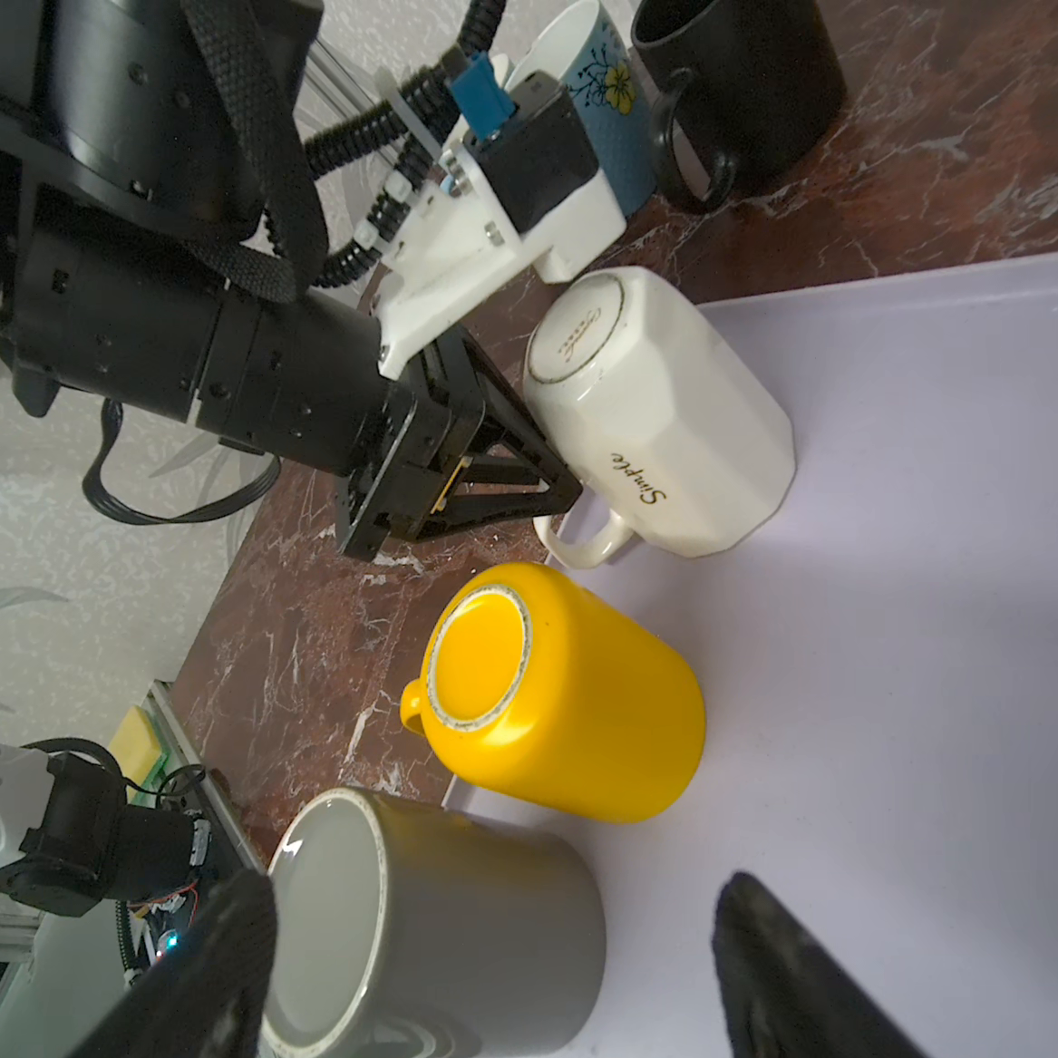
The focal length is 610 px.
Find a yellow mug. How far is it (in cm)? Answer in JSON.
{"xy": [552, 704], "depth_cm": 19.8}
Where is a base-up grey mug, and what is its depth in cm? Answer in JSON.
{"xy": [438, 912], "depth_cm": 19.6}
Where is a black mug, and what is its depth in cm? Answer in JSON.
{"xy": [740, 62], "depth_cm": 30.9}
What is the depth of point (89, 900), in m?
0.427
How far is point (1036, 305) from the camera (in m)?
0.229
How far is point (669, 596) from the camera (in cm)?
29.3
